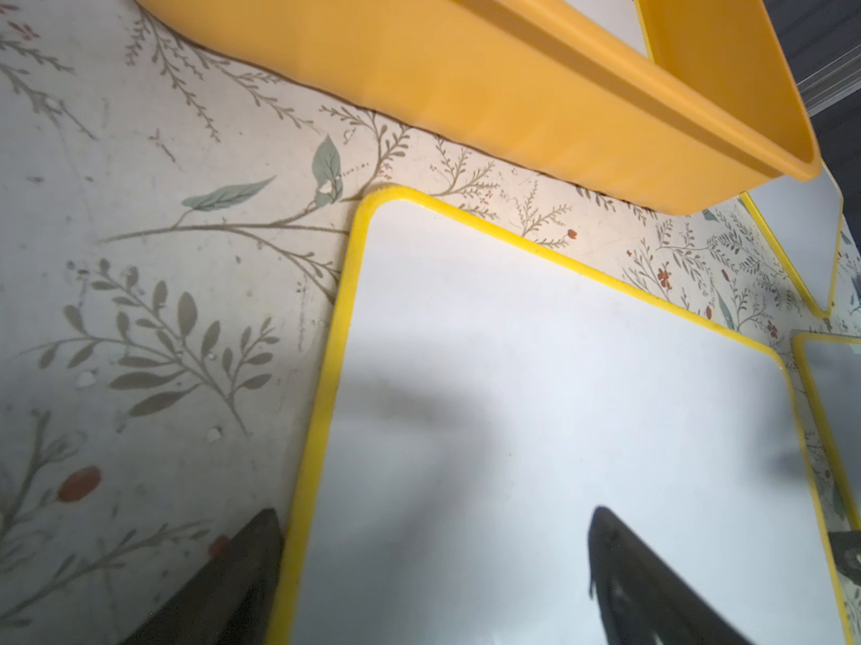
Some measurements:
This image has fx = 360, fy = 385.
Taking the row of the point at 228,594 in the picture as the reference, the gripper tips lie above it.
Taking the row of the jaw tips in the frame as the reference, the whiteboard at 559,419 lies above it.
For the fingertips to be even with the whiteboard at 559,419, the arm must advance 5 centimeters.
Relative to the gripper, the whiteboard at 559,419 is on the right.
